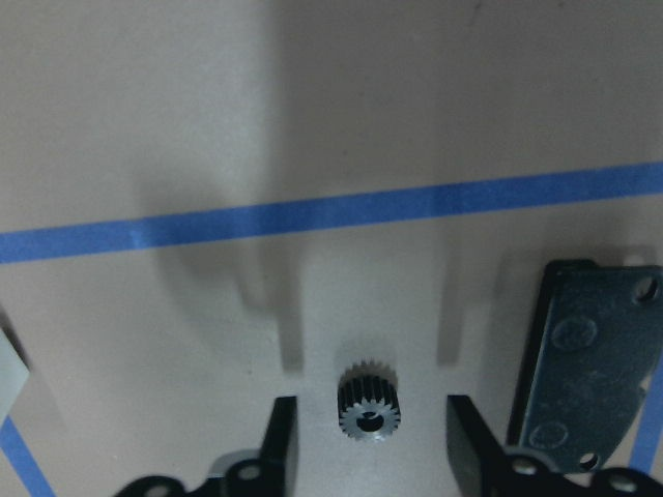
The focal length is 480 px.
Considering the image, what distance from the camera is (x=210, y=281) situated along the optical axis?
0.149 meters

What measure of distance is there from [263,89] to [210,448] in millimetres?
134

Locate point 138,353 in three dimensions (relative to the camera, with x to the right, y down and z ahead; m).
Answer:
(-0.066, 0.035, 0.161)

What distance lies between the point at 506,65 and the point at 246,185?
7.6cm

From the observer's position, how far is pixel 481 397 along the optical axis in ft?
0.573

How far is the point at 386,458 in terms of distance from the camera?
0.618ft

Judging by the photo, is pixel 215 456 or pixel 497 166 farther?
pixel 215 456

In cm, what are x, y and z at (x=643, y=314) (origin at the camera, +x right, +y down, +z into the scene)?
(9.5, 2.0, 14.8)

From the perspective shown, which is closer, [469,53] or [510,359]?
[469,53]

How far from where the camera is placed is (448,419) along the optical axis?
154mm

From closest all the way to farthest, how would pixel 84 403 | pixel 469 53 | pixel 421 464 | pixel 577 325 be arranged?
pixel 469 53 → pixel 577 325 → pixel 84 403 → pixel 421 464

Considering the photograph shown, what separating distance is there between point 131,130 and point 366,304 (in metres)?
0.085

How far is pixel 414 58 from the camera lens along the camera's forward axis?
4.77 inches

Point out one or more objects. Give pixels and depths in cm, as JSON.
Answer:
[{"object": "small toothed gear", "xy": [368, 406], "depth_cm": 16.2}]

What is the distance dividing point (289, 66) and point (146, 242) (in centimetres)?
6.6

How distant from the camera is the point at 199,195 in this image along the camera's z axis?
0.136m

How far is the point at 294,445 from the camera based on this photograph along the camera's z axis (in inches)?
5.67

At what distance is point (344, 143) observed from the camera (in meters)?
0.131
